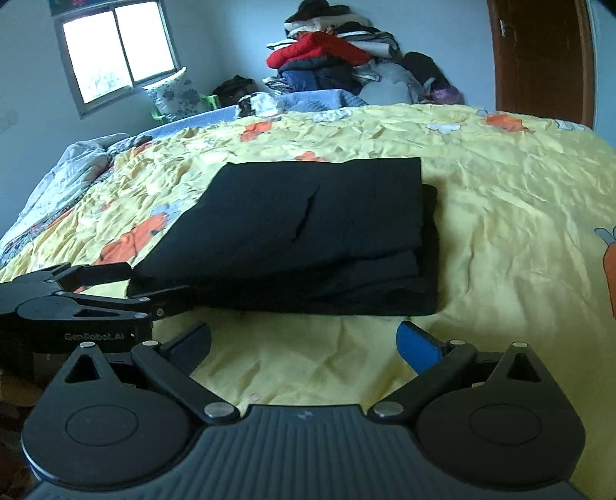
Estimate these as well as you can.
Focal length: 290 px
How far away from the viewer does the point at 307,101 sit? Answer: Roughly 98.2 cm.
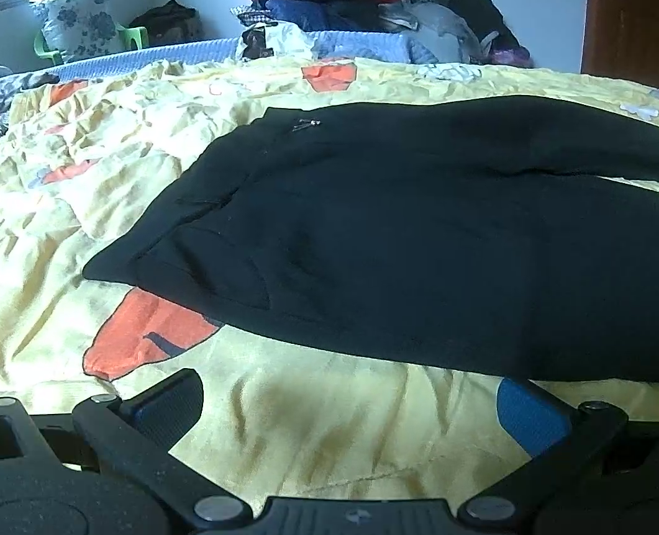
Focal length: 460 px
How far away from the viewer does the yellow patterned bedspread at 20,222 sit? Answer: Roughly 31.9 cm.
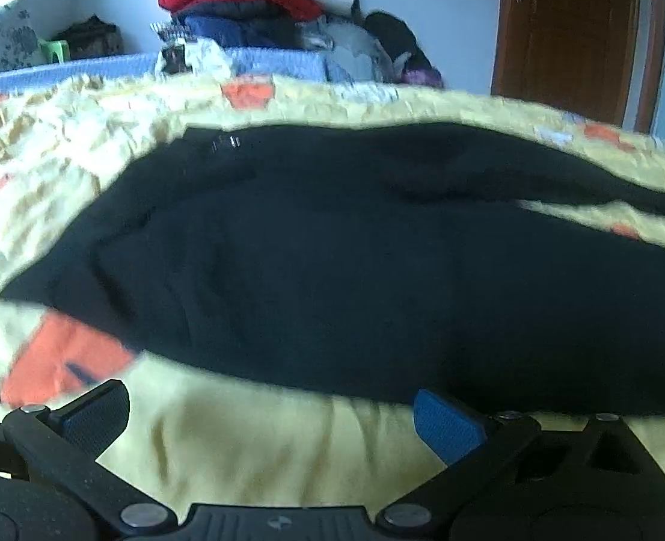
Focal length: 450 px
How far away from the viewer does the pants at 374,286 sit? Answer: Roughly 22.2 cm.
